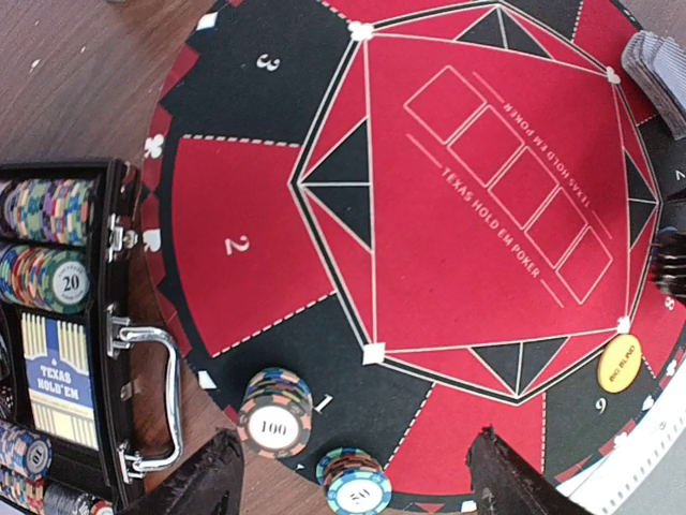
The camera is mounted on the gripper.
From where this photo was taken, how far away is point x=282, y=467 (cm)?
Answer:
About 21.8 centimeters
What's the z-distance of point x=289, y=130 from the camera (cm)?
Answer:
About 20.2 centimeters
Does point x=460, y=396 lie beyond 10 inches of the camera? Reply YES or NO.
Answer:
NO
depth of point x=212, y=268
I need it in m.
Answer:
About 0.204 meters
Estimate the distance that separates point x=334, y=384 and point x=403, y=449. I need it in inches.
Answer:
About 2.7 inches
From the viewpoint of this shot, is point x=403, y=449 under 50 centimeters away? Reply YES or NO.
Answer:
YES
